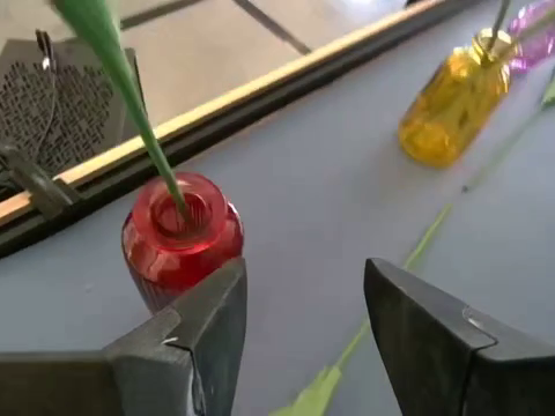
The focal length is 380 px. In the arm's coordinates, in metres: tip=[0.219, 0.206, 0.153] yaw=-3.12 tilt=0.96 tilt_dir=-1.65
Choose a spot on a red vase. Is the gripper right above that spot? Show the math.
Red vase: at (182, 236)
Spot straight below the gripper: (253, 379)
Offset right in the picture ≈ -0.041 m
Offset up in the picture ≈ 0.026 m
Picture right, in the arm's axes = (cos(yaw), sin(yaw)) = (cos(-3.12), sin(-3.12)) = (-1.000, -0.022)
Picture up, in the arm's axes = (-sin(yaw), cos(yaw)) = (0.022, -1.000)
Move = offset right × picture right + offset up × picture up = -0.041 × (-1.000, -0.022) + 0.026 × (0.022, -1.000) = (0.042, -0.025) m
Goal = tip + move = (0.219, 0.206) + (0.042, -0.025) = (0.261, 0.181) m
Length of the move = √(0.042² + (-0.025)²) = 0.049 m
Lined up (within 0.02 m)? 0.049 ≥ 0.02, so no
